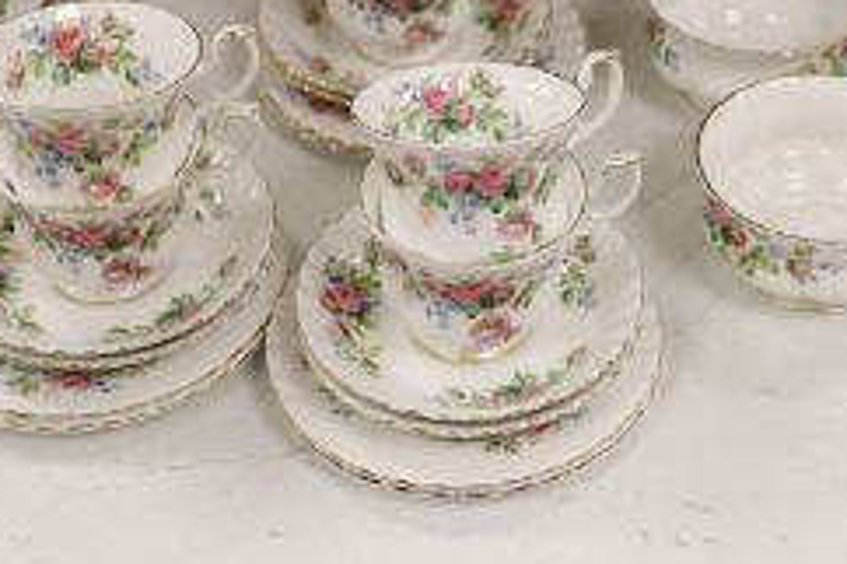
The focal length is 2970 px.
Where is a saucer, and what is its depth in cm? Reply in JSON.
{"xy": [470, 453], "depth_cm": 114.5}
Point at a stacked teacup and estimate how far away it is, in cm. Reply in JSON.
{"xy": [99, 222], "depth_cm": 117.5}
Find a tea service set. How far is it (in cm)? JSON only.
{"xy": [474, 289], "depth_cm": 115.0}
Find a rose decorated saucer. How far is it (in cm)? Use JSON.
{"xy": [75, 387], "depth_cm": 117.3}
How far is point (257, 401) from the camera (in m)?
1.19
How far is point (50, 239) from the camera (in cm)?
118.3
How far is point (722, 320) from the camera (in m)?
1.22
